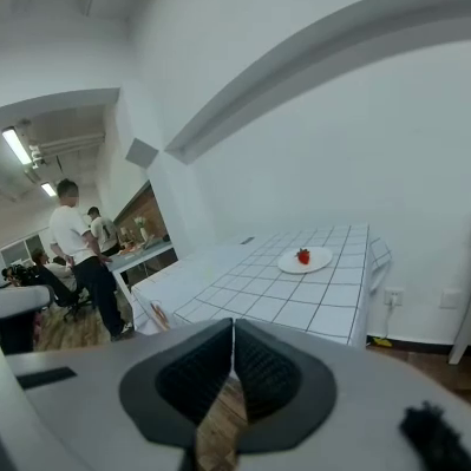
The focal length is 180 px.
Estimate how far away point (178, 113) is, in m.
0.935
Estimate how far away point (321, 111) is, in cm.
58.3
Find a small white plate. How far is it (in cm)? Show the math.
Location: (321, 256)
Edges: (278, 265), (332, 254)
Size in pixels = √((332 − 278)² + (265 − 254)²) = 55 px
True size ≈ 15.3 cm
Distance from the camera = focal length × true size ÷ size in pixels = 180 × 15.3 ÷ 55 = 50.1 cm
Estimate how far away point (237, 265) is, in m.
0.608
